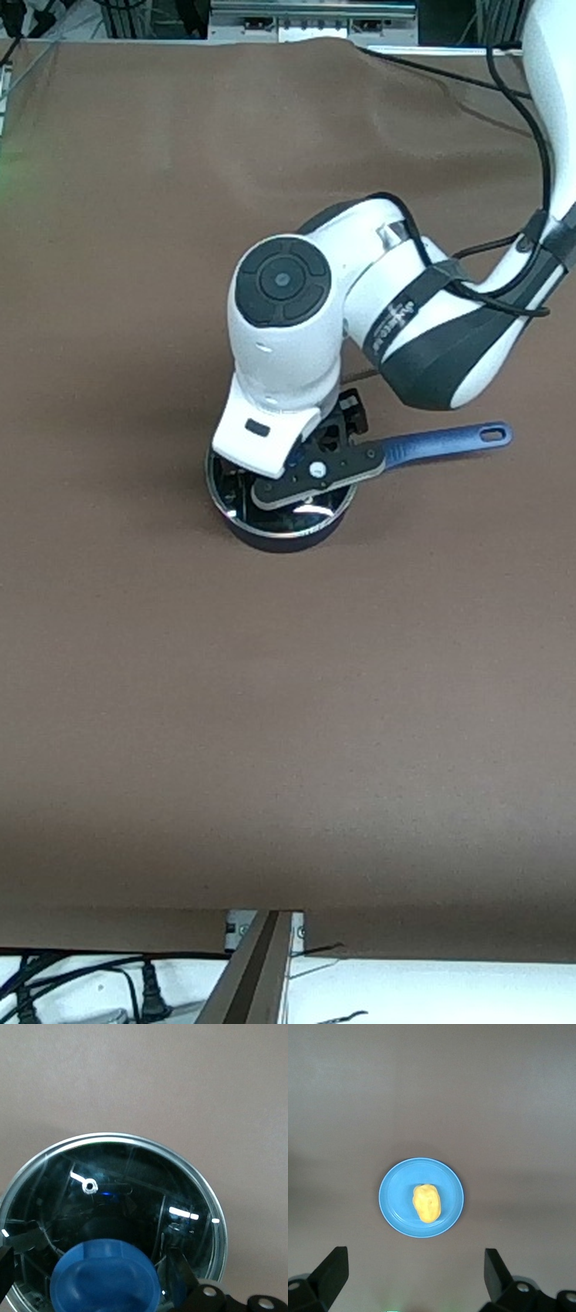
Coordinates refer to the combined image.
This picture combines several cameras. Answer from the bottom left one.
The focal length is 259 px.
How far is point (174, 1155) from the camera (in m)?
0.177
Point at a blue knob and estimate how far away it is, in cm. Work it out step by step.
Pixel: (105, 1275)
Edges: (52, 1275), (157, 1275)
Span in the image = 157 - 52 = 105 px
Actual span ~ 5.7 cm
Distance from the camera = focal length * actual span / span in the image = 259 * 5.7 / 105 = 14.1 cm
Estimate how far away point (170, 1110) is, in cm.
26.1
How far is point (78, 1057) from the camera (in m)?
0.257
